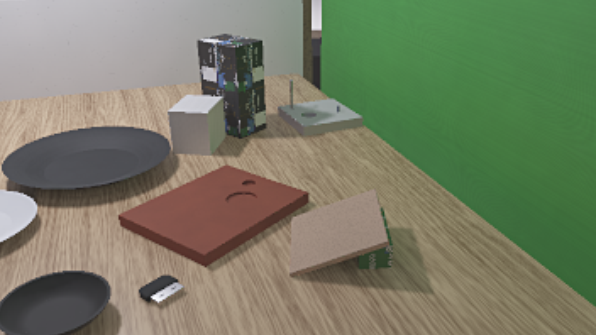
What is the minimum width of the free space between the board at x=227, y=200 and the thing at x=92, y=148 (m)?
0.055
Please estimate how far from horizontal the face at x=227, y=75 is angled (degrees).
90
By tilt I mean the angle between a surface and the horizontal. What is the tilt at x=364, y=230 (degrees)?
21
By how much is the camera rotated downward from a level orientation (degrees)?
24
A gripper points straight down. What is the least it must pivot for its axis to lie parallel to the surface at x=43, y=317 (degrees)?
90
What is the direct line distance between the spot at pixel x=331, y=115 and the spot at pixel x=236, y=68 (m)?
0.178
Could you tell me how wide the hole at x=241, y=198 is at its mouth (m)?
0.037
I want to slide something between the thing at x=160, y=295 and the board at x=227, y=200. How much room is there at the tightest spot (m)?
0.035
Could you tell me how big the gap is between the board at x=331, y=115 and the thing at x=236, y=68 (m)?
0.041
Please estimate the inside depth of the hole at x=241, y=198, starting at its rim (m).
0.003
